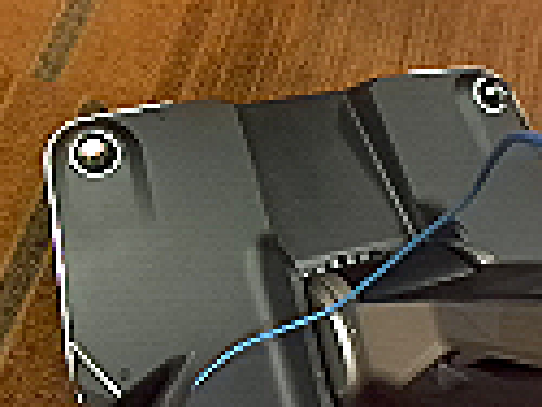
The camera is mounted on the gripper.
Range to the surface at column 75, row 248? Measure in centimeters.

Roughly 39.9cm.

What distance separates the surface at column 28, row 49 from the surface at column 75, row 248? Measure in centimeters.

Roughly 49.5cm.

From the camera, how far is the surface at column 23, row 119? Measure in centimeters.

Roughly 65.9cm.

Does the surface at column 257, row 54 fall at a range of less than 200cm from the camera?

Yes.

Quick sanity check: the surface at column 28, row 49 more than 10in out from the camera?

Yes.

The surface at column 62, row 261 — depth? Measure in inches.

Roughly 15.3in.

